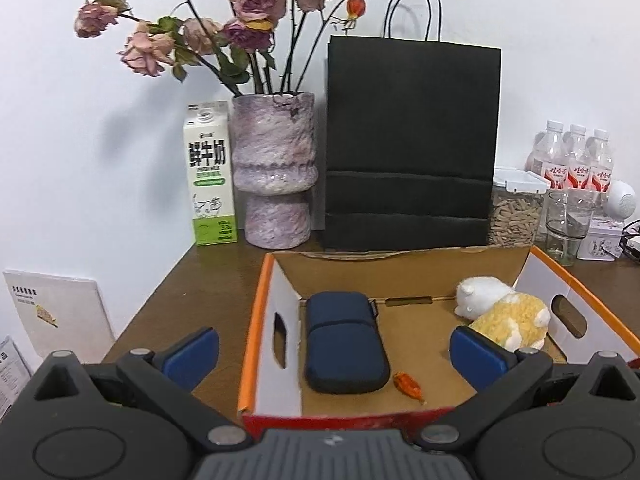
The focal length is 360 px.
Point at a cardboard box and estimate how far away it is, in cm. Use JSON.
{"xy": [411, 288], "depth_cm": 42.9}
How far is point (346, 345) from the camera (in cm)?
31.8
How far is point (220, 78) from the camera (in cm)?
46.1
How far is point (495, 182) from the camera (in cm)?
51.9
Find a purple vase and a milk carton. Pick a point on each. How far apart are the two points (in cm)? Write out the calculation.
Purple vase: pixel (271, 130), depth ~ 49.0 cm
Milk carton: pixel (206, 137), depth ~ 52.4 cm
Offset across the image ~ 10.9 cm
Depth offset = 52.4 - 49.0 = 3.4 cm
Total distance = sqrt(offset across the image**2 + depth offset**2) = sqrt(10.9**2 + 3.4**2) = 11.4 cm
